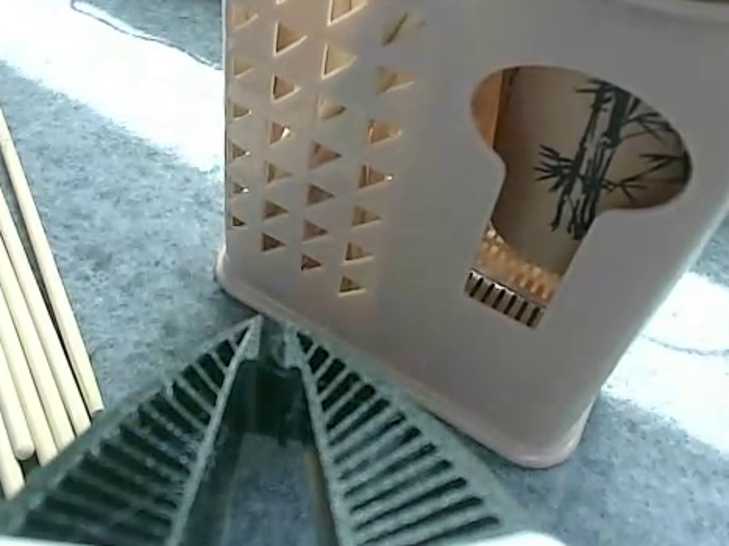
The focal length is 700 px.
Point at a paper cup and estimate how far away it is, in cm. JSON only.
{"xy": [584, 148], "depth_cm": 15.9}
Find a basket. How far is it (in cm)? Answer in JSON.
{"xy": [366, 177], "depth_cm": 19.5}
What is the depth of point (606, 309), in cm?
17.6
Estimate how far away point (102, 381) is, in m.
0.23
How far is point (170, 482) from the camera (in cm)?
8.7
